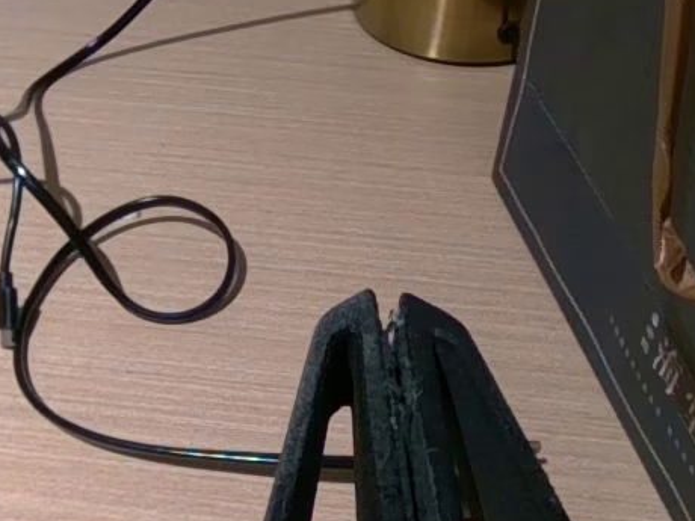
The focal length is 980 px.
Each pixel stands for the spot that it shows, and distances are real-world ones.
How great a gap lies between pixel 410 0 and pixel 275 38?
0.071 meters

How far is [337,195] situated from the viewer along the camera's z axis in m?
0.413

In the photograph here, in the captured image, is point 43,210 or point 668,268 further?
point 43,210

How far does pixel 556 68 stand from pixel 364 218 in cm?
9.9

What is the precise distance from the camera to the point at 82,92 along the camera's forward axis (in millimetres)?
467

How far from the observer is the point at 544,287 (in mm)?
376

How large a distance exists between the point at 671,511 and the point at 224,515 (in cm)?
13.9

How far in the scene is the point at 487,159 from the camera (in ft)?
1.430

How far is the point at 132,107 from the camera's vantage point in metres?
0.457

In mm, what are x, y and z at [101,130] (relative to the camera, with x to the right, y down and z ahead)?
(-111, -58, 445)

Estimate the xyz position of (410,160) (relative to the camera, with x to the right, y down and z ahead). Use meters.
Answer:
(0.027, -0.042, 0.433)

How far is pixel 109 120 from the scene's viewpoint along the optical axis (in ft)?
1.479

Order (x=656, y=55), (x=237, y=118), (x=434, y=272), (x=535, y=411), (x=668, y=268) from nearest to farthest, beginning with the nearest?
(x=668, y=268) → (x=656, y=55) → (x=535, y=411) → (x=434, y=272) → (x=237, y=118)

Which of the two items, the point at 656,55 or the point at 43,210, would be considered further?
the point at 43,210

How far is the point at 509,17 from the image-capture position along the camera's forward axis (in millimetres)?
473

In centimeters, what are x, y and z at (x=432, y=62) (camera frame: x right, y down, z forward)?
(4.1, -9.6, 49.3)

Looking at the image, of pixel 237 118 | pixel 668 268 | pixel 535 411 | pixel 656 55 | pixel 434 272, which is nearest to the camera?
pixel 668 268

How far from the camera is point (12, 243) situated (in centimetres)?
38.3

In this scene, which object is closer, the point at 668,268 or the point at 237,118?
the point at 668,268

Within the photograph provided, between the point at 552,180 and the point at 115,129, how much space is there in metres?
0.201

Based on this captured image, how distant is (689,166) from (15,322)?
232mm

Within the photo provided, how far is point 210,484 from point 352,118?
0.208 m

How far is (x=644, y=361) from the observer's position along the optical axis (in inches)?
12.07
